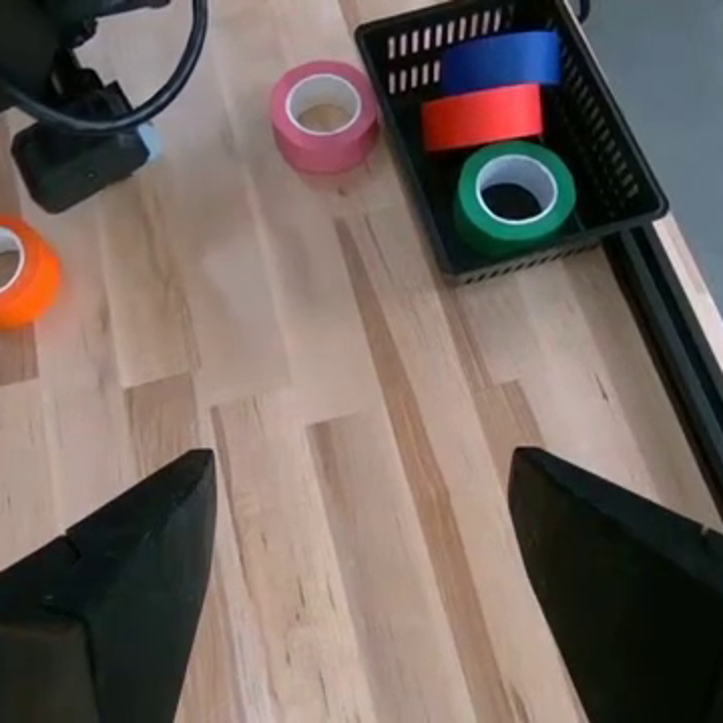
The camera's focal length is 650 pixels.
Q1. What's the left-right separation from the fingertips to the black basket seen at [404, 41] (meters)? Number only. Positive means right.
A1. 0.042

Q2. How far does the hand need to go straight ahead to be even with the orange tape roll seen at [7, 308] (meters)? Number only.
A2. 0.238

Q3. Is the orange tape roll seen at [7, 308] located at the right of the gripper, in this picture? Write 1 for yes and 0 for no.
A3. 0

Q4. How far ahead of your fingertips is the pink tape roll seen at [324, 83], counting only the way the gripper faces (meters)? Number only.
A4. 0.319

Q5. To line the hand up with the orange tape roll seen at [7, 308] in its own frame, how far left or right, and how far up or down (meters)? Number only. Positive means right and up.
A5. [-0.173, -0.039]

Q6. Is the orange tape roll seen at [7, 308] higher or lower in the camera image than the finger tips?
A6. higher

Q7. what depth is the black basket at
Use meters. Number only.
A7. 0.361

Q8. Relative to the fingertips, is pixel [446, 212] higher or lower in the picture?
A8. higher

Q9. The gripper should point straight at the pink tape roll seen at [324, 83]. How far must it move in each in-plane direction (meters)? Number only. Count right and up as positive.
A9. [-0.002, 0.075]

